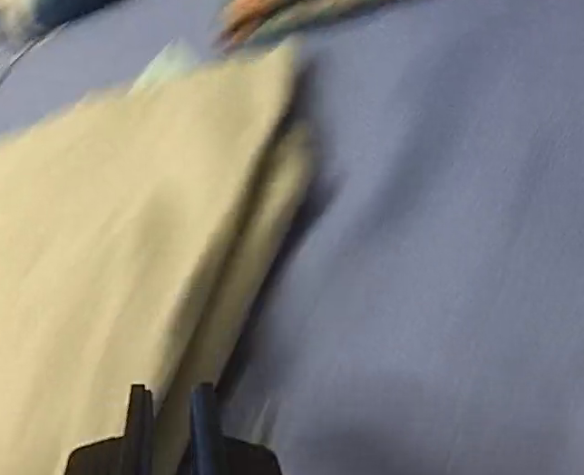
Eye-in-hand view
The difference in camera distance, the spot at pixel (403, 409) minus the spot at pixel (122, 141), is -0.10 m.
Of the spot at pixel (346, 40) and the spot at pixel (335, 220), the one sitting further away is the spot at pixel (346, 40).
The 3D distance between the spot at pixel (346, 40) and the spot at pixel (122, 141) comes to 0.11 m.
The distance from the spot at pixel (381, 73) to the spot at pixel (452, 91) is 0.03 m.
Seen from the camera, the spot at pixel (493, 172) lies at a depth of 0.16 m.
